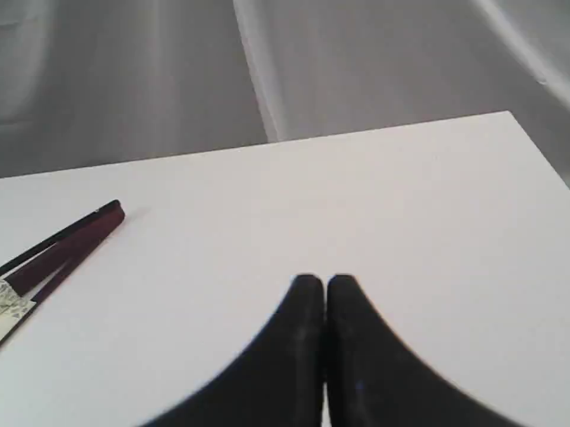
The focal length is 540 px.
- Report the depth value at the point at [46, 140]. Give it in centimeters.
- 153.0 cm
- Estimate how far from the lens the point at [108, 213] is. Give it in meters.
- 0.604 m
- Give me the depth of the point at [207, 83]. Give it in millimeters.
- 1406 mm
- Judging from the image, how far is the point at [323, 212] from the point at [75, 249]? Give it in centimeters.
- 26.1 cm
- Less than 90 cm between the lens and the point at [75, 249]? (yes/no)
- yes
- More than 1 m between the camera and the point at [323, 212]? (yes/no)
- no
